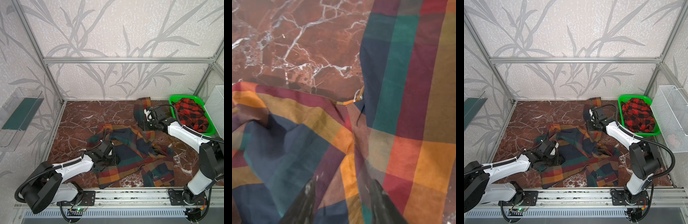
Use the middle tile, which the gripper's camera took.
Compute the distance from the fingertips to the outstretched sleeve near 415,97. Measure in cm. Reply in plain English.
The straight-line distance between the gripper tips and the outstretched sleeve near 415,97 is 16.7 cm.
